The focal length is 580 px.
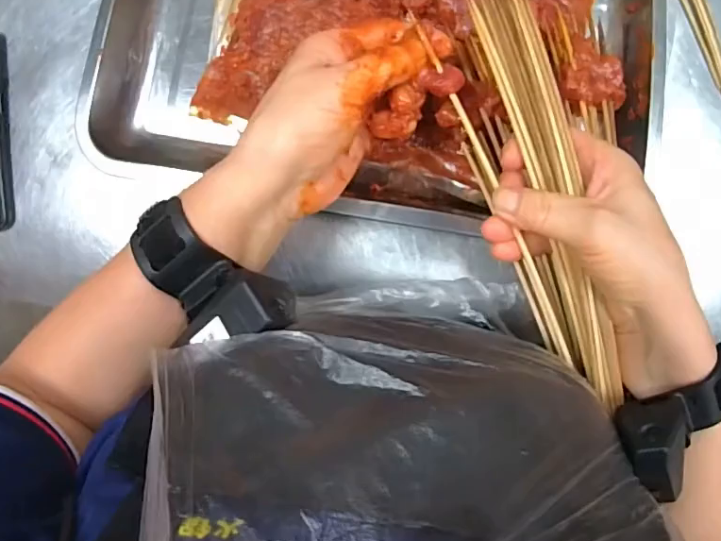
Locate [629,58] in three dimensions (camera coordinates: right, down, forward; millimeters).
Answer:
(190, -140, 353)

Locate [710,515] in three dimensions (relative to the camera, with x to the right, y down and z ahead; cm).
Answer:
(20.4, 15.0, 27.4)

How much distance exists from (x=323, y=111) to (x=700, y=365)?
0.23 meters

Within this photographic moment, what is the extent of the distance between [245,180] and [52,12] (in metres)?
0.29

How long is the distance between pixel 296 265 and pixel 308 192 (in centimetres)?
12.2

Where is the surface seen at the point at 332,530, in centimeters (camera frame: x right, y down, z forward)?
(-0.8, 8.5, 17.6)

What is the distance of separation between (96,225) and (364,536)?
0.34m

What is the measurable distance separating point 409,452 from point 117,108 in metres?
0.30

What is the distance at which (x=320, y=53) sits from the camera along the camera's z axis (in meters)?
0.27

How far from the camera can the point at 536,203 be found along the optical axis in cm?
27.0

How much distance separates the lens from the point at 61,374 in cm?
27.3

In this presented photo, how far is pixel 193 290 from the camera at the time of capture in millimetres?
279

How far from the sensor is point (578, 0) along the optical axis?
362 mm

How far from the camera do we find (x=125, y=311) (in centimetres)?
28.1

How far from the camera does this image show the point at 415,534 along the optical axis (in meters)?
0.18

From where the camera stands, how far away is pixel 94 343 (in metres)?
0.28

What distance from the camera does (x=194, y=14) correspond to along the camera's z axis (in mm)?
393
